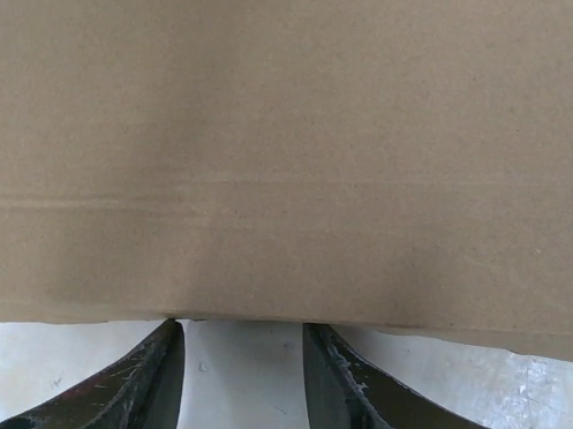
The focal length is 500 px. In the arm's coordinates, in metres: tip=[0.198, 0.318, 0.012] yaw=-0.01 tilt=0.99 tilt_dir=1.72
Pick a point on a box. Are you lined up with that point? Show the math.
Box: pixel (431, 157)
Where the gripper would land if it went straight down: (249, 327)
Error right in the image ≈ 0.052 m
Error up in the image ≈ 0.041 m
Image right, in the arm's axes = (cos(yaw), sin(yaw)) = (cos(-0.01), sin(-0.01)) = (1.000, -0.010)
Image up, in the arm's axes = (-sin(yaw), cos(yaw)) = (0.010, 1.000)
Move = error right × image right + error up × image up = 0.052 × (1.000, -0.010) + 0.041 × (0.010, 1.000) = (0.052, 0.040) m
Goal = tip + move = (0.198, 0.318) + (0.052, 0.040) = (0.250, 0.358) m
Distance to move = √(0.052² + 0.040²) = 0.066 m
Lined up (within 0.02 m)? 0.066 ≥ 0.02, so no
